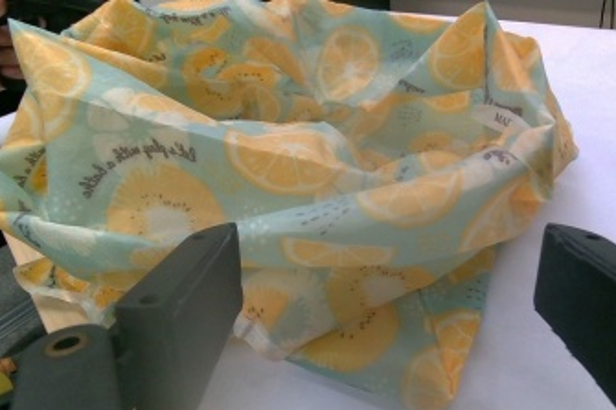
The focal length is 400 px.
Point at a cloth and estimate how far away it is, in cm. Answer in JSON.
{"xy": [313, 184], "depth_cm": 16.1}
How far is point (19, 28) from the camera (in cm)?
18.1
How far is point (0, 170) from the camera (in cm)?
18.3
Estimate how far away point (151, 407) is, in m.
0.068
